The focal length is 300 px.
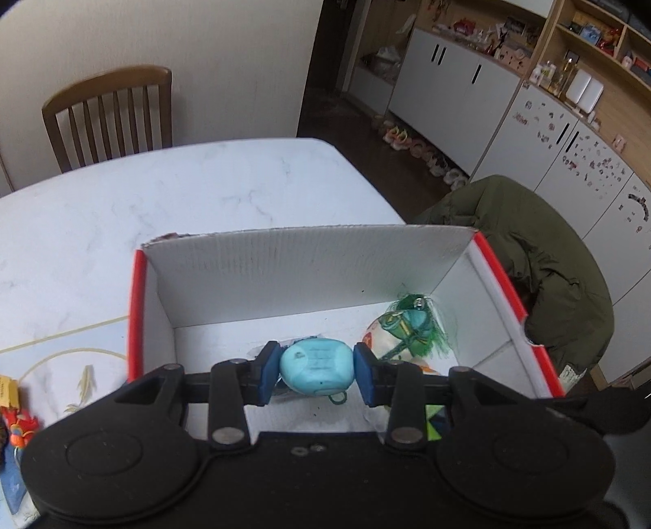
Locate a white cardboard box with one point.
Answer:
[261, 265]

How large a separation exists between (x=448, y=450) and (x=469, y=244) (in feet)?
0.810

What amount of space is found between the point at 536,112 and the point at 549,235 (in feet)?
4.189

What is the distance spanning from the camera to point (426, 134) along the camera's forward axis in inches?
77.80

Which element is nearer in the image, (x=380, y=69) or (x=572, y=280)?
(x=572, y=280)

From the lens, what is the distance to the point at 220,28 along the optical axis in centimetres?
72.5

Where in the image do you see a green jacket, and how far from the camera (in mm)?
(541, 265), 525 mm

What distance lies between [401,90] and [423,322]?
7.816 feet

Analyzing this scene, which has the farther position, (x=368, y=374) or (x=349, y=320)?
(x=349, y=320)

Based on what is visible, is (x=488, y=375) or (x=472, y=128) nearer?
(x=488, y=375)

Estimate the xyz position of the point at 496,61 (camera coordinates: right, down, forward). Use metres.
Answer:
(1.088, -1.338, 1.273)

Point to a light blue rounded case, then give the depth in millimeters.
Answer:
[315, 366], 139 millimeters

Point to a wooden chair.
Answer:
[121, 82]

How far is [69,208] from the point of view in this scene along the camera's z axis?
30.7cm

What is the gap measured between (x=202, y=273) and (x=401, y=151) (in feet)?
7.466

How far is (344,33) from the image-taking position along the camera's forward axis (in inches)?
85.06

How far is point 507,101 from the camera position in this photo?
1.308 metres

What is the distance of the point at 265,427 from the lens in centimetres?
21.9

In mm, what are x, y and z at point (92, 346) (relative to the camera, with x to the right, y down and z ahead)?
(-215, 64, 221)

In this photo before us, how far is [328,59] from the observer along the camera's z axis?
7.731 feet

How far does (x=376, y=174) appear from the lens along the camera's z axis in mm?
1855
